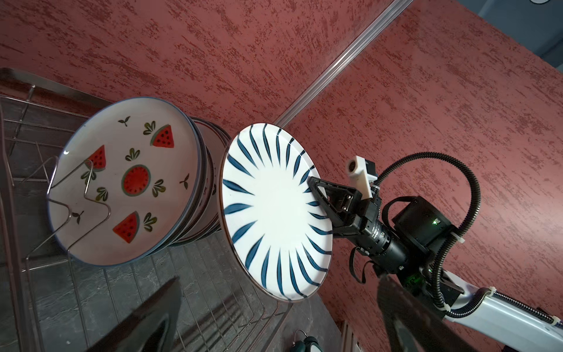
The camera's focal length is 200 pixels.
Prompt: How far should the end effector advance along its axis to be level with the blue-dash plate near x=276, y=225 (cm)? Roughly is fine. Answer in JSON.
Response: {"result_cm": 13}

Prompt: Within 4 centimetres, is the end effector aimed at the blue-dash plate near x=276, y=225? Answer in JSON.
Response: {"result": false}

